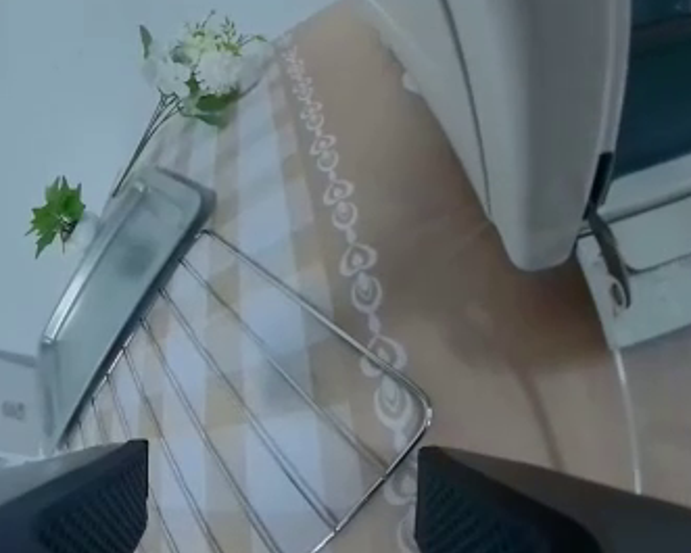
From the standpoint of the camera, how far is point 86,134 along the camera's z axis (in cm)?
43.5

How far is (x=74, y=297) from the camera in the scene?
12.63 inches

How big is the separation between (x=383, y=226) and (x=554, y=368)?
0.318ft

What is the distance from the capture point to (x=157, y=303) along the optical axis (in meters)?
0.22

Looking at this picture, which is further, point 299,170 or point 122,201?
point 122,201

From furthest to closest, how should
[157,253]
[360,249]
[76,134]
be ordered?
[76,134] > [157,253] > [360,249]

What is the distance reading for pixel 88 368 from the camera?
220 mm

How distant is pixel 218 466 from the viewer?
136mm

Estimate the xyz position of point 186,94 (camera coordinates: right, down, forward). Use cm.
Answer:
(-16.3, -20.1, 28.9)

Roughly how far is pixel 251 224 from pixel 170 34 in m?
0.26

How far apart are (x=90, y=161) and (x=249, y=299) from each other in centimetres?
56.6

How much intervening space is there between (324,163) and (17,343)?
922 mm

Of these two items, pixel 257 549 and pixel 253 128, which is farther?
pixel 253 128

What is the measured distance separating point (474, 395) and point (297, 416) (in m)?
0.07

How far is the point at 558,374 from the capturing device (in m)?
0.10

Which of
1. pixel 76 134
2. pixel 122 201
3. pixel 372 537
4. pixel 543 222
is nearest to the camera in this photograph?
pixel 543 222

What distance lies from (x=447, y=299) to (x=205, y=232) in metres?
0.19

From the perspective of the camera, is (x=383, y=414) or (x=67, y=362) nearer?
(x=383, y=414)

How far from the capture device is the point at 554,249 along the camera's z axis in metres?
0.09

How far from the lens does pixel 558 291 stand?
11.2 cm

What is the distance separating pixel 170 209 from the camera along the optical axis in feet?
0.91

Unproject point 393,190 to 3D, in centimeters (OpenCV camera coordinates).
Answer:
(2.6, -4.5, 16.6)

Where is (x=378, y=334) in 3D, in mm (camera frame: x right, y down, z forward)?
(15, 25, 135)
